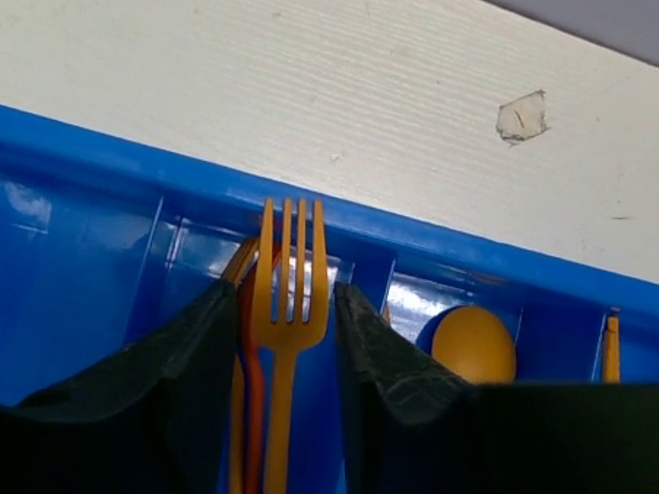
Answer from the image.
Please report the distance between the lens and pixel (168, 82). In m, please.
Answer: Around 0.254 m
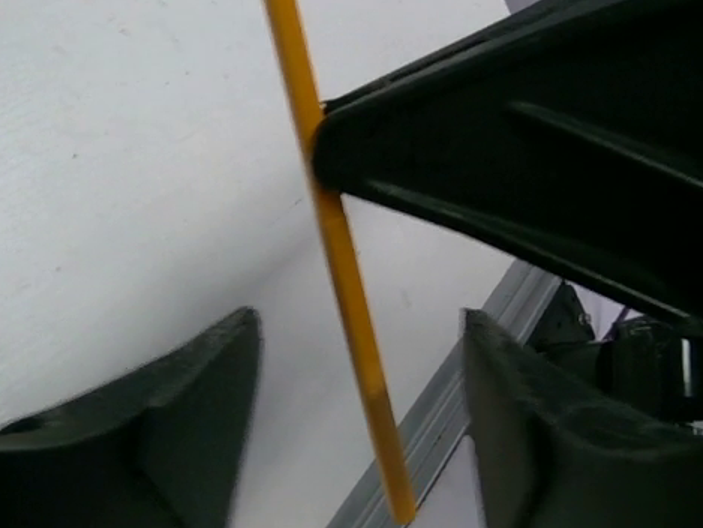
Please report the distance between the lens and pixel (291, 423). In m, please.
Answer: Around 0.328 m
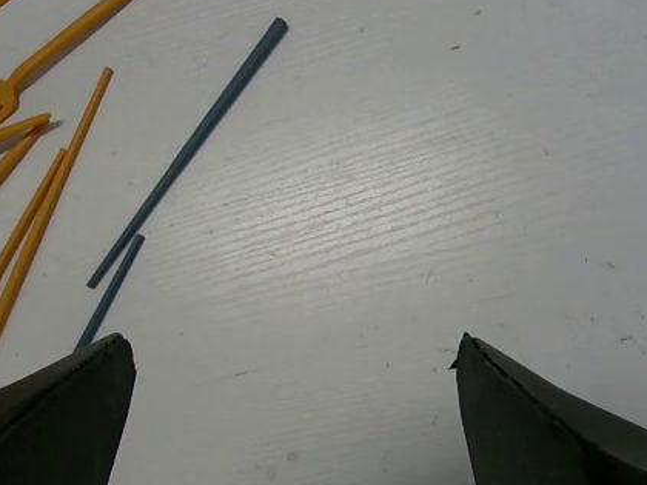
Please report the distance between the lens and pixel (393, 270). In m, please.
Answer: Around 0.320 m
